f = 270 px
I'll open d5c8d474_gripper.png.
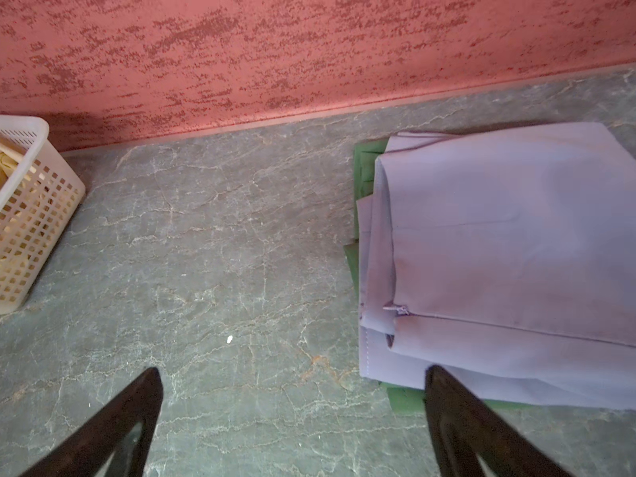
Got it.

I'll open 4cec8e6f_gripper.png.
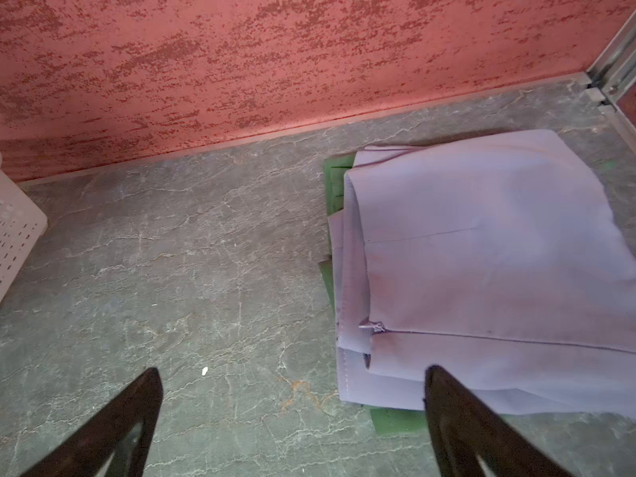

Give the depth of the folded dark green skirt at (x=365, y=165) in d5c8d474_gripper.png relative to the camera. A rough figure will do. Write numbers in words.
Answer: thirty-one centimetres
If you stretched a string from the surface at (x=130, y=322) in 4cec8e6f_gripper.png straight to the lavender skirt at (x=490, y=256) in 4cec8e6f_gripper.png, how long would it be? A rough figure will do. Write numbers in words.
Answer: thirty-seven centimetres
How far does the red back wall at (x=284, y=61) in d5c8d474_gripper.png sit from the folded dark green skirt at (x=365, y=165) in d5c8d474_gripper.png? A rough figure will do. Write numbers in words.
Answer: seventeen centimetres
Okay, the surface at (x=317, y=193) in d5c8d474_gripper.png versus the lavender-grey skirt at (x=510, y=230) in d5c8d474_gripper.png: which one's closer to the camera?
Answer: the lavender-grey skirt at (x=510, y=230) in d5c8d474_gripper.png
